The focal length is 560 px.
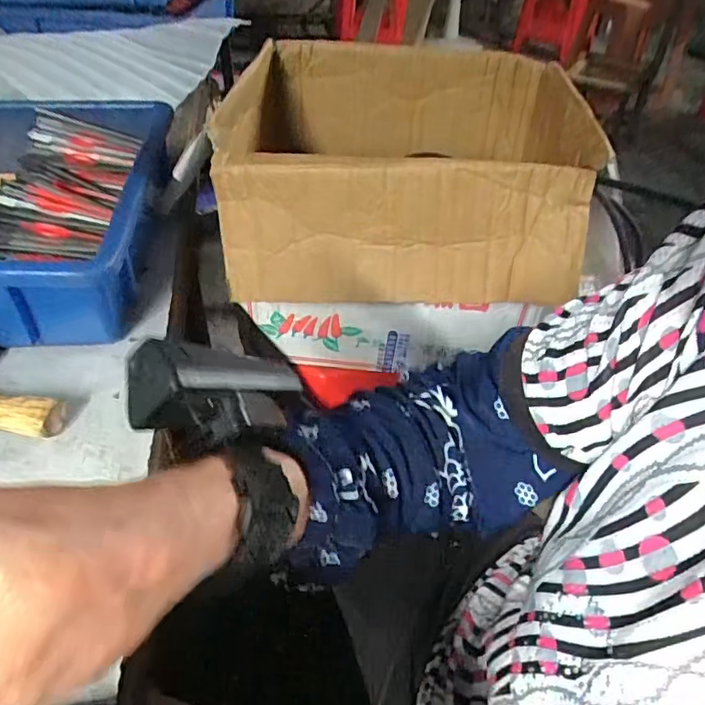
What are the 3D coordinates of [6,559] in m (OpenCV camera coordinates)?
(-0.081, 0.048, 0.131)

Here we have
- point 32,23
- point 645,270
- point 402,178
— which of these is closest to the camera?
point 645,270

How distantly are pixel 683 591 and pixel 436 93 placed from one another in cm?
57.1

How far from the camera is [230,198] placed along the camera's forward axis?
0.431m

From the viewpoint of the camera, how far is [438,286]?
1.472ft

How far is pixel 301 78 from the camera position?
62.4 cm

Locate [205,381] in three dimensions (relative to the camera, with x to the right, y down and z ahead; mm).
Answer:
(-55, 11, 210)

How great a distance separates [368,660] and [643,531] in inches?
9.20

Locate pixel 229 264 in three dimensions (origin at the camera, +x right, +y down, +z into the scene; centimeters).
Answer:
(-10.0, -7.2, 45.8)

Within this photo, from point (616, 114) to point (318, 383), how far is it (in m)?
2.278

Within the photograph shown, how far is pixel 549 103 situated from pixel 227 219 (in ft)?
1.263

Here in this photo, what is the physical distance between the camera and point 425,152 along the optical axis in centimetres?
66.2

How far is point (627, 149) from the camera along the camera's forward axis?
255.0 cm

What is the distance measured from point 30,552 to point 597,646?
19.6 cm

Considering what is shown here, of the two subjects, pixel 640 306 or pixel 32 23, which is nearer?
pixel 640 306

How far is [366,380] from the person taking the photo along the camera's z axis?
58.1 cm

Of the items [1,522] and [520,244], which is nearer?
[1,522]

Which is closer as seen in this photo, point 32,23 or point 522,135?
point 522,135

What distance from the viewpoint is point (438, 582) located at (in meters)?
0.391

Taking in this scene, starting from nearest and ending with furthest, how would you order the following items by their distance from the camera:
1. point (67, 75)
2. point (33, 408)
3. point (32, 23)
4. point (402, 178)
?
point (33, 408) < point (402, 178) < point (67, 75) < point (32, 23)

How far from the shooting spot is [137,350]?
0.213 metres

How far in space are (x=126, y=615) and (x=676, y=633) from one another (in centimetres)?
17.0

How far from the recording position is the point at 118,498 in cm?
16.4
